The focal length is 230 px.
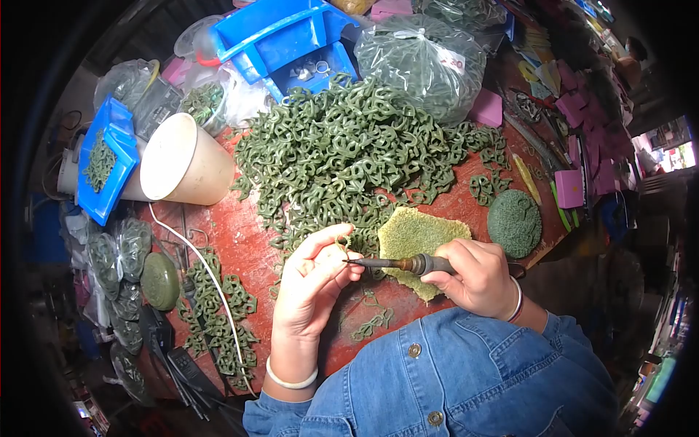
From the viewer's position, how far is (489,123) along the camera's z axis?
30.1cm

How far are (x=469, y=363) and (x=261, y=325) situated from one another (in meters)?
0.284

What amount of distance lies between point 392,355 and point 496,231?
221 millimetres

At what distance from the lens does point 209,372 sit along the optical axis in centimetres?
28.5

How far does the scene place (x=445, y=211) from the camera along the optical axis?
302mm

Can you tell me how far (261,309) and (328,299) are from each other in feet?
0.391

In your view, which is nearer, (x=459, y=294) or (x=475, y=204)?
(x=459, y=294)

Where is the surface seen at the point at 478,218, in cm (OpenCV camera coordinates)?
(17.6, -1.6, 30.2)

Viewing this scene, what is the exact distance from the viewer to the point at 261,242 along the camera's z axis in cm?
30.2

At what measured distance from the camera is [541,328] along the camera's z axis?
22.7 cm

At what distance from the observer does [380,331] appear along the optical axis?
0.291m

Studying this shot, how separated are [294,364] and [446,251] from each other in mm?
221

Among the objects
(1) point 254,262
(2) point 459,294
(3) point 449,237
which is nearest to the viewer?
(2) point 459,294

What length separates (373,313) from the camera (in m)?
0.295

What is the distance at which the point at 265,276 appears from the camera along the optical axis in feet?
0.981

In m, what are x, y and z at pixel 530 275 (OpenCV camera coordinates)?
(0.979, 0.267, 0.992)

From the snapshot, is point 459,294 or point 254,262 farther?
point 254,262

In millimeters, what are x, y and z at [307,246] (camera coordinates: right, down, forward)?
(-58, 19, 241)

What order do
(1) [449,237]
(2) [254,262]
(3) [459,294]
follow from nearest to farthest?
(3) [459,294]
(1) [449,237]
(2) [254,262]

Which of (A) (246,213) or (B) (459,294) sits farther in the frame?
(A) (246,213)

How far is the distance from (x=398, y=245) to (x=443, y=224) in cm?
6.1

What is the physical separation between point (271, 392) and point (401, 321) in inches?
8.50

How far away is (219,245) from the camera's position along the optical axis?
0.990ft
